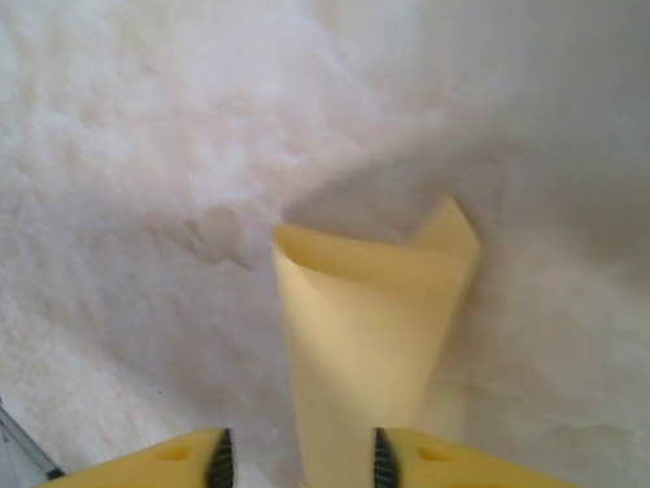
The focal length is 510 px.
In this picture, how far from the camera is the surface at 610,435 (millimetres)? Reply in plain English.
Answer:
In this image, the depth of the surface at 610,435 is roughly 125 mm.
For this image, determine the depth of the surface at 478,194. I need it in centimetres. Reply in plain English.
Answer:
The camera is separated from the surface at 478,194 by 13.3 cm.
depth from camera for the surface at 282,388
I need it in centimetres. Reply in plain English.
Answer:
The surface at 282,388 lies at roughly 20.9 cm from the camera.
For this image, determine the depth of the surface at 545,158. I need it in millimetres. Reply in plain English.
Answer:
The camera is separated from the surface at 545,158 by 120 mm.
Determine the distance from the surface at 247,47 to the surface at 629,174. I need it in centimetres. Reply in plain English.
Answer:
The surface at 629,174 lies at a distance from the surface at 247,47 of about 12.4 cm.
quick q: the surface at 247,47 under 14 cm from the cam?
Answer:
Nope.
